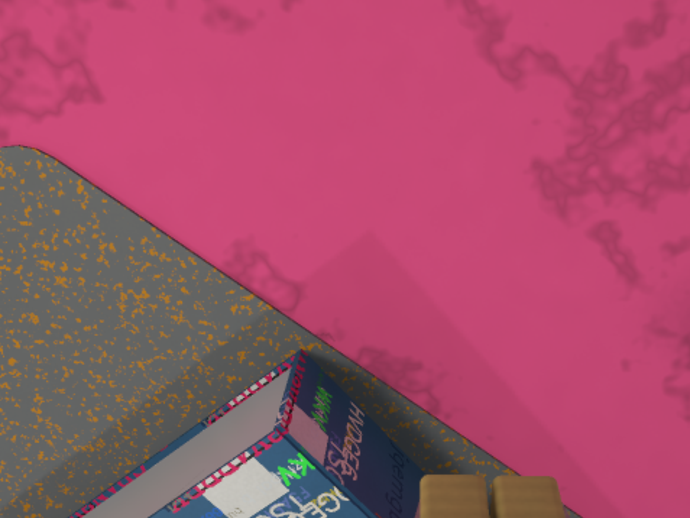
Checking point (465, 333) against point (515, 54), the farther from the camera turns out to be point (465, 333).
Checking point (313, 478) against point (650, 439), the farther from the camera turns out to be point (650, 439).
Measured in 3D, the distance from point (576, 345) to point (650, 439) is 3.5 cm.
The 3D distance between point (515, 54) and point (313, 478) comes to 9.9 cm.
